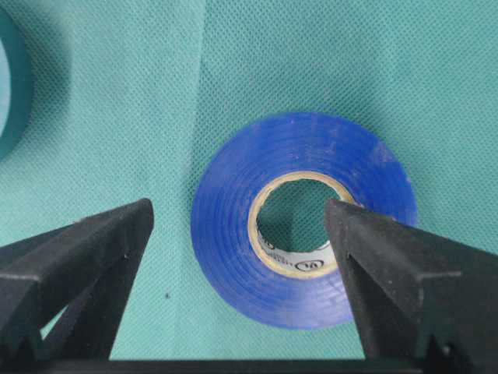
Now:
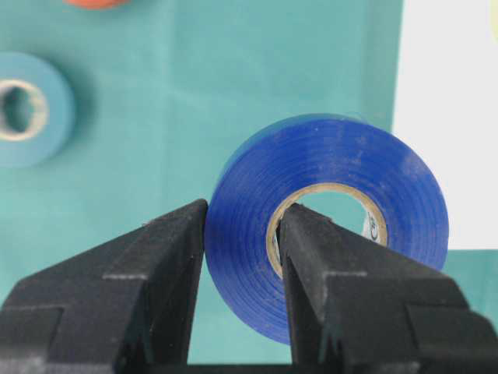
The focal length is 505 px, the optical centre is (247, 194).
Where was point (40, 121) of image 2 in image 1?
out of view
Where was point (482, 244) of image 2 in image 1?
out of view
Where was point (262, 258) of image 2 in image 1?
moved
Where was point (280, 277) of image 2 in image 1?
moved
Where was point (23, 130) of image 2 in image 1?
out of view
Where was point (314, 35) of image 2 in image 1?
out of view
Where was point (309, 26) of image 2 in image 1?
out of view
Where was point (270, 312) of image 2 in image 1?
moved
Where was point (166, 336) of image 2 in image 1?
on the gripper
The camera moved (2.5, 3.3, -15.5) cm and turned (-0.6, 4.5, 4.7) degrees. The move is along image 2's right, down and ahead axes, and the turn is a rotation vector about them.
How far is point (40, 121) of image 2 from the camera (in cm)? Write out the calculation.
Match in image 1: out of view, so can't triangulate
Depth ≈ 30.4 cm
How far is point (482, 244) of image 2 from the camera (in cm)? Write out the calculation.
Match in image 1: out of view, so can't triangulate
Depth ≈ 36.2 cm
